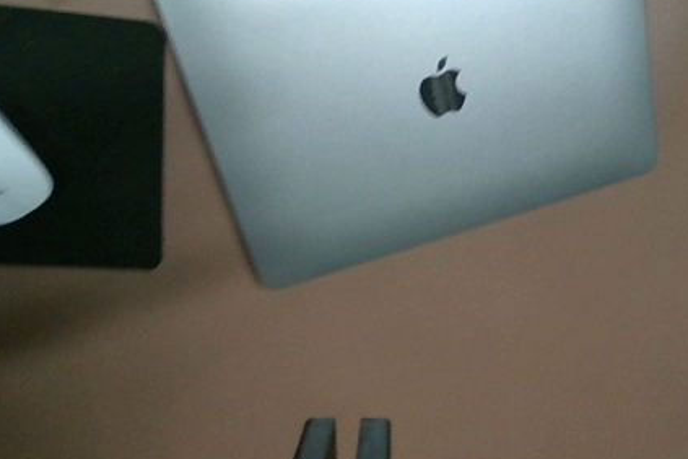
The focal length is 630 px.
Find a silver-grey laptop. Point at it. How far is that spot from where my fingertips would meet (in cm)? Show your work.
Where the fingertips would meet: pixel (349, 455), depth ≈ 16.4 cm
Silver-grey laptop: pixel (418, 78), depth ≈ 41.0 cm
Ahead = object depth - fingertip depth = 41.0 - 16.4 = 24.6 cm
Right of the fingertips ≈ 3.0 cm
Down from the fingertips ≈ -15.2 cm
Straight-line distance = √(ahead² + right² + down²) = √(24.6² + 3.0² + (-15.2)²) = 29.1 cm
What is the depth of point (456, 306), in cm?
48.3
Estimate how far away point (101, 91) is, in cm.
37.8
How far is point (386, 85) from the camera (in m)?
0.41
